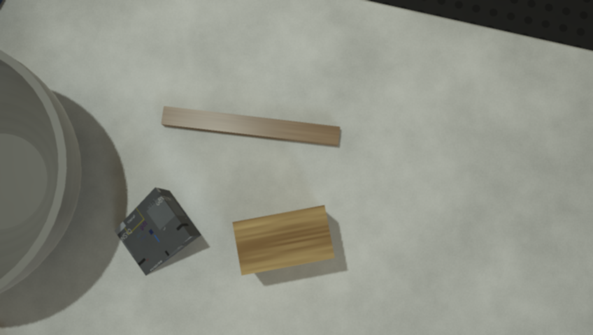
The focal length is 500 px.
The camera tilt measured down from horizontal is 84°.
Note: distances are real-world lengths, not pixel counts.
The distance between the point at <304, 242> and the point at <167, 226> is 3.8 inches.
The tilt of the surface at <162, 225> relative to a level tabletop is 38°.
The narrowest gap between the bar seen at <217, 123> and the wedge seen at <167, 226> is 1.9 inches.
